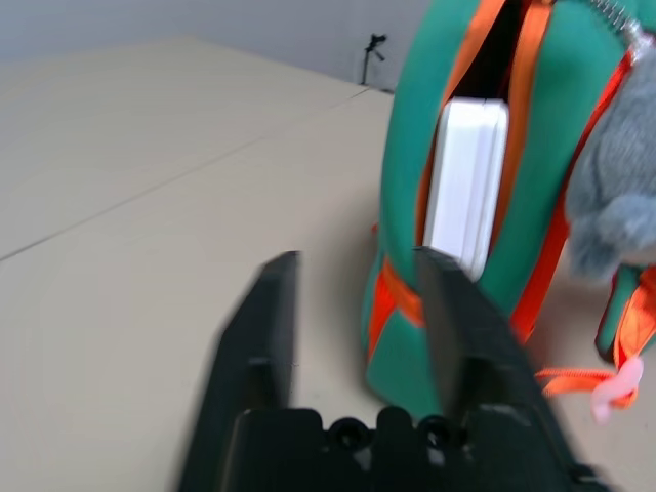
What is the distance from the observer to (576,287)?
390 mm

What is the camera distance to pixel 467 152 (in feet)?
0.635

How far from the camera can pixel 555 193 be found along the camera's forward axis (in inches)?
7.23

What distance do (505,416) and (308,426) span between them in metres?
0.031

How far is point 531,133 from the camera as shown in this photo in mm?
183

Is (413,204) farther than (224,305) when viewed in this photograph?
No

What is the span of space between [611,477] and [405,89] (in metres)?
0.272

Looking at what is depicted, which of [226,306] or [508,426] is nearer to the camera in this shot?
[508,426]

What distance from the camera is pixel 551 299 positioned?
375 millimetres

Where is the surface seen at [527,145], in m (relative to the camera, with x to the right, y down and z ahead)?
(0.092, -0.047, 0.185)

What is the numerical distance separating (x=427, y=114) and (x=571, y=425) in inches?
9.46

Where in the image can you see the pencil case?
[466,185]

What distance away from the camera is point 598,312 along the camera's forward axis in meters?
0.368

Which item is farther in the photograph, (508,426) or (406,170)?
(406,170)

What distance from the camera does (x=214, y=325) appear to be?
0.319 m

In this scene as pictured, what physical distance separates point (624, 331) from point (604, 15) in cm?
15.8

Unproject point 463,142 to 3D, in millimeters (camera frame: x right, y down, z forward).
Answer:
(65, -50, 193)

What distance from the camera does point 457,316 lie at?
89 millimetres
